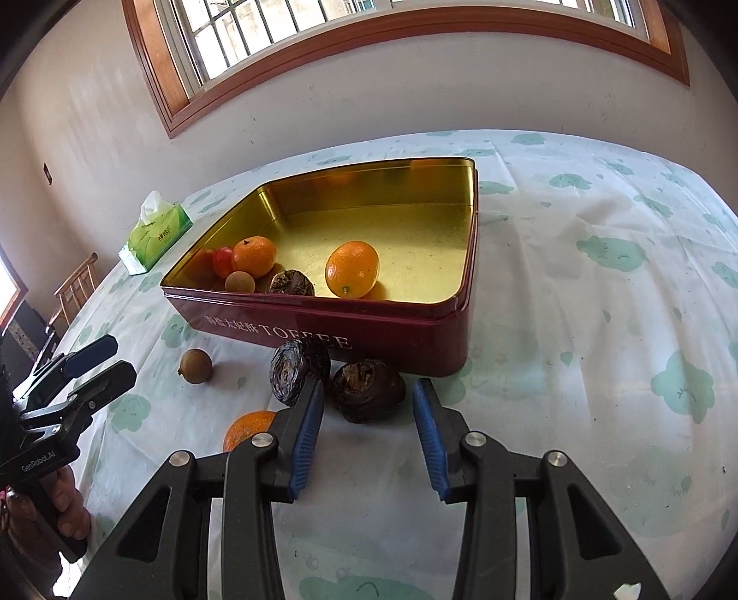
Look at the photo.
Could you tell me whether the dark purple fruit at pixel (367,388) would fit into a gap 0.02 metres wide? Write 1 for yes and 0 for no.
0
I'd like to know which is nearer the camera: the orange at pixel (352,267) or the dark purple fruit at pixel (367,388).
That would be the dark purple fruit.
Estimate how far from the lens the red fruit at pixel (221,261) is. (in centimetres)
The red fruit at pixel (221,261) sits about 24 centimetres away.
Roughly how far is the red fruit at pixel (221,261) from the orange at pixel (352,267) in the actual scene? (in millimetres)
Roughly 148 millimetres.
